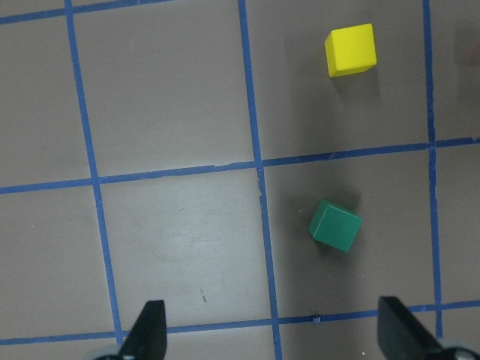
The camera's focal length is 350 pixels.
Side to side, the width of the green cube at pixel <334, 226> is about 5.8 cm.
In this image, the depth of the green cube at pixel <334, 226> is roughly 45.1 cm.
